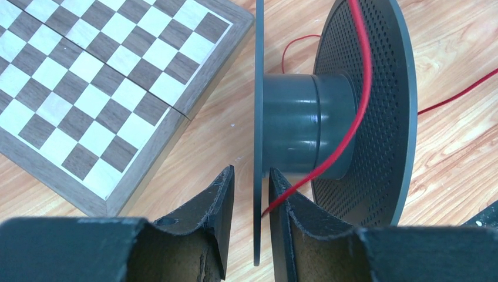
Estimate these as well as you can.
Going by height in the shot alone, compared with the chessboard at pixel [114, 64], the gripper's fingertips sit lower.
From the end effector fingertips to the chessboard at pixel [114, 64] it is 23.4 cm.
